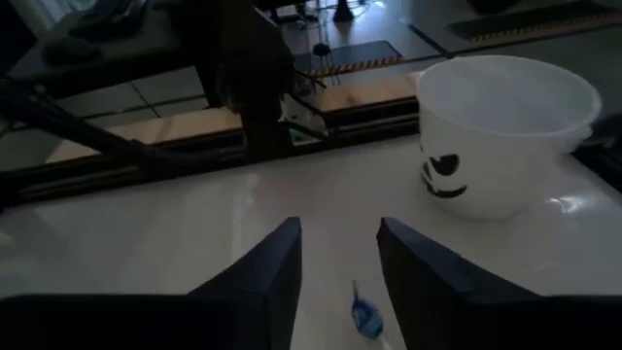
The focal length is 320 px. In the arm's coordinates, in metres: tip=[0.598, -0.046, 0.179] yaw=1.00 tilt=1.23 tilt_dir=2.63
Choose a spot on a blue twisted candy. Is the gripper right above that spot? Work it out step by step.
Blue twisted candy: pixel (366, 318)
Where the gripper would land: below the image
Offset right in the image ≈ 0.007 m
Offset up in the image ≈ 0.048 m
Image right, in the arm's axes = (cos(yaw), sin(yaw)) = (cos(1.00), sin(1.00)) = (0.540, 0.841)
Image up, in the arm's axes = (-sin(yaw), cos(yaw)) = (-0.841, 0.540)
Move = offset right · image right + offset up · image up = 0.007 · (0.540, 0.841) + 0.048 · (-0.841, 0.540) = (-0.037, 0.032) m
New position = tip + move = (0.598, -0.046) + (-0.037, 0.032) = (0.561, -0.014) m
Length of the move = √((-0.037)² + 0.032²) = 0.049 m
Lined up (within 0.02 m)? 0.049 ≥ 0.02, so no
